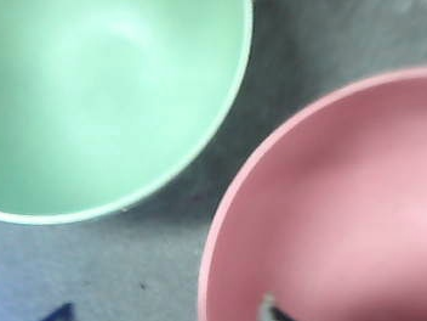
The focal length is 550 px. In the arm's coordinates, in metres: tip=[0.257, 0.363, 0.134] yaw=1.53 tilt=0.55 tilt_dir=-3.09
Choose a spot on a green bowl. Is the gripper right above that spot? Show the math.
Green bowl: pixel (56, 54)
Going straight down, the gripper lands at: (180, 314)
Error right in the picture ≈ -0.060 m
Error up in the picture ≈ 0.125 m
Picture right, in the arm's axes = (cos(yaw), sin(yaw)) = (cos(1.53), sin(1.53)) = (0.041, 0.999)
Picture up, in the arm's axes = (-sin(yaw), cos(yaw)) = (-0.999, 0.041)
Move = error right · picture right + error up · picture up = -0.060 · (0.041, 0.999) + 0.125 · (-0.999, 0.041) = (-0.127, -0.055) m
Goal = tip + move = (0.257, 0.363) + (-0.127, -0.055) = (0.130, 0.308) m
Distance to move = √((-0.127)² + (-0.055)²) = 0.138 m
Lined up (within 0.02 m)? 0.138 ≥ 0.02, so no
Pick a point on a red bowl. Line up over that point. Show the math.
Red bowl: pixel (400, 238)
Going straight down, the gripper lands at: (180, 314)
Error right in the picture ≈ 0.094 m
Error up in the picture ≈ 0.033 m
Picture right, in the arm's axes = (cos(yaw), sin(yaw)) = (cos(1.53), sin(1.53)) = (0.041, 0.999)
Picture up, in the arm's axes = (-sin(yaw), cos(yaw)) = (-0.999, 0.041)
Move = error right · picture right + error up · picture up = 0.094 · (0.041, 0.999) + 0.033 · (-0.999, 0.041) = (-0.029, 0.095) m
Goal = tip + move = (0.257, 0.363) + (-0.029, 0.095) = (0.228, 0.458) m
Distance to move = √((-0.029)² + 0.095²) = 0.099 m
Lined up to begin with (within 0.02 m)? 0.099 ≥ 0.02, so no
